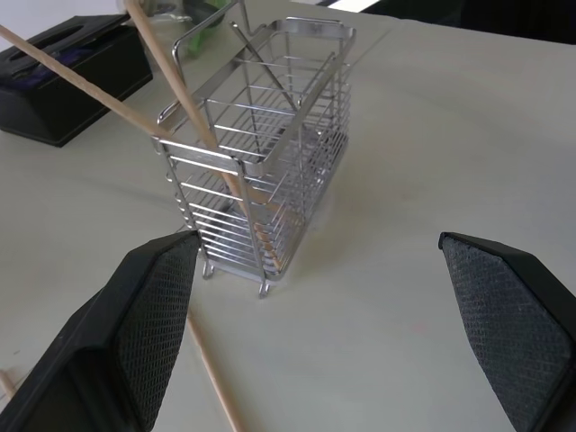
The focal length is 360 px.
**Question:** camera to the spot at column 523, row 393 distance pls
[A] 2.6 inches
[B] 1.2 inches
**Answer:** [A] 2.6 inches

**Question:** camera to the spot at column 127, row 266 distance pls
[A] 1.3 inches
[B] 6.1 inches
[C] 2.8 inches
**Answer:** [C] 2.8 inches

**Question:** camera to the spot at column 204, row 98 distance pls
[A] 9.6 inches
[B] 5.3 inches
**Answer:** [A] 9.6 inches

